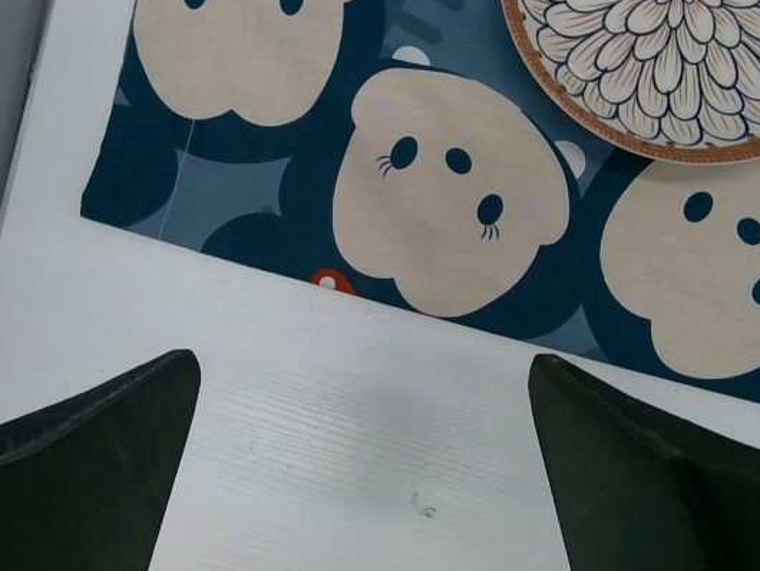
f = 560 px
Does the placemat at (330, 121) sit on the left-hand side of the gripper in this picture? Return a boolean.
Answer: true
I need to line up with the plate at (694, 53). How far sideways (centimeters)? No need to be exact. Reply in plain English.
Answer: In the left-right direction, the plate at (694, 53) is displaced from the claw by 17 centimeters to the right.
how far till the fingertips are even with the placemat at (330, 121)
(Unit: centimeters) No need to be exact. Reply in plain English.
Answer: Along the tool axis, the placemat at (330, 121) sits beyond the tool tip by 20 centimeters.
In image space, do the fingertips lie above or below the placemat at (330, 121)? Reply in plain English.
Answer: In the photo, the fingertips are below the placemat at (330, 121).
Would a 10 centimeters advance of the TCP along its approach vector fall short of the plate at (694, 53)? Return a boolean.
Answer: true
